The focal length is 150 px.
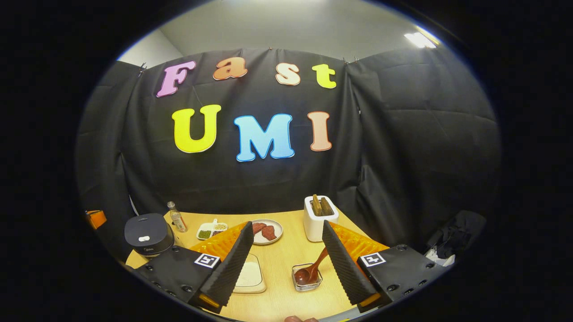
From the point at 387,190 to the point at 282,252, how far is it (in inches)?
33.04

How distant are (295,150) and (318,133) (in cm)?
23.2

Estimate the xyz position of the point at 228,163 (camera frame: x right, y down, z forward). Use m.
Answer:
(-0.365, -0.013, 0.861)

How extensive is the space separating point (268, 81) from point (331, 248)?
3.619 feet

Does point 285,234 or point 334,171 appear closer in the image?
point 285,234

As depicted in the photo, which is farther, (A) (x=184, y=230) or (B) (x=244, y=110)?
(B) (x=244, y=110)

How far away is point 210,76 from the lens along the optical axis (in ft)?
2.44

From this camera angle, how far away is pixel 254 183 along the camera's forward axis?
0.92m

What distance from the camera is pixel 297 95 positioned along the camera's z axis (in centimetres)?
94.9

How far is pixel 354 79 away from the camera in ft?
3.36

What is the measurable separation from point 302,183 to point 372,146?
2.113 ft

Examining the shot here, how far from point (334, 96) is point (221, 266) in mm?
1292

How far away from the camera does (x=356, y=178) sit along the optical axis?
1.09 meters

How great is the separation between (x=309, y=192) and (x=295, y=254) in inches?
23.58

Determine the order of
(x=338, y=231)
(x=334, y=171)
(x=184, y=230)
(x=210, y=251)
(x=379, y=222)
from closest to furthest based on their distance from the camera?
1. (x=210, y=251)
2. (x=338, y=231)
3. (x=184, y=230)
4. (x=379, y=222)
5. (x=334, y=171)

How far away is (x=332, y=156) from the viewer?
107.3cm

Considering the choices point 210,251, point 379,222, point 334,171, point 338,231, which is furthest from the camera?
point 334,171

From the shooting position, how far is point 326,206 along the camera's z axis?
0.59m

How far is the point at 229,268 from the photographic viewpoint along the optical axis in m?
0.06

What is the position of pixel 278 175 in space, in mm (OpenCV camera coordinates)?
(-46, 80, 950)

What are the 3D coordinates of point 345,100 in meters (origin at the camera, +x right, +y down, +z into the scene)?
(0.515, -0.631, 1.048)

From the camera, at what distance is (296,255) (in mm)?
472
